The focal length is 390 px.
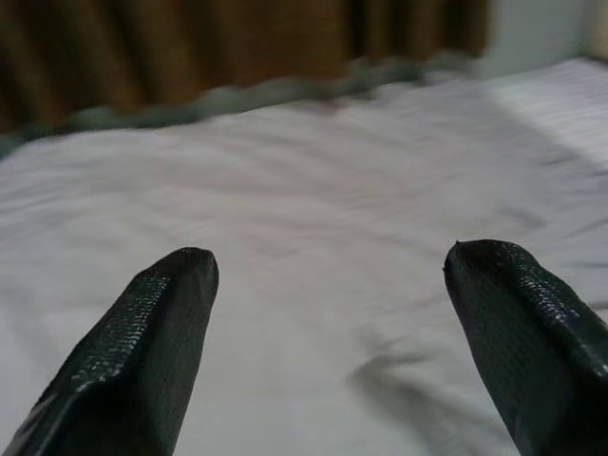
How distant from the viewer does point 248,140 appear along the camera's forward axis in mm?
912

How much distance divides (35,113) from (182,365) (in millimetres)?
1091

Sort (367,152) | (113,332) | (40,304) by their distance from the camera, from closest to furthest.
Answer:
1. (113,332)
2. (40,304)
3. (367,152)

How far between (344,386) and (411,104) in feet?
2.56

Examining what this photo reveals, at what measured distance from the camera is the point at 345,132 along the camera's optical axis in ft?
2.93

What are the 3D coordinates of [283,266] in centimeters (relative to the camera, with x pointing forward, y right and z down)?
(55.6, -3.6, 5.4)

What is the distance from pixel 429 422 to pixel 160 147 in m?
0.84

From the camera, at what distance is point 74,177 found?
84.7 cm

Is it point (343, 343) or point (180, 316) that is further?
point (343, 343)

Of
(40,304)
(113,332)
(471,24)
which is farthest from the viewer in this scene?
(471,24)

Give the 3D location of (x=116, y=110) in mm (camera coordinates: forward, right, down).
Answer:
(936, -477, -294)

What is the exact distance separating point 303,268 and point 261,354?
14.9 centimetres

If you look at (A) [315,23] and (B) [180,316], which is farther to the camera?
(A) [315,23]

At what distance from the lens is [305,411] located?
0.38 meters

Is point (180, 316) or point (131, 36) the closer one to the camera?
point (180, 316)

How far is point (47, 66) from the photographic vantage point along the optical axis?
0.89m

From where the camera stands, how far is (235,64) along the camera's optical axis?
0.95 metres

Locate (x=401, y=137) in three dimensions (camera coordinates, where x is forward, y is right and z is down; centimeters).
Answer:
(84.6, 20.5, -20.4)

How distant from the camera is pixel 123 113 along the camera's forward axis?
37.10 inches

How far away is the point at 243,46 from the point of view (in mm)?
934

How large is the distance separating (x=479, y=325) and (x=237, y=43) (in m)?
0.99

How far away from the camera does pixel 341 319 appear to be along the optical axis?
0.46 m

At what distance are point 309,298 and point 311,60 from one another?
2.113ft
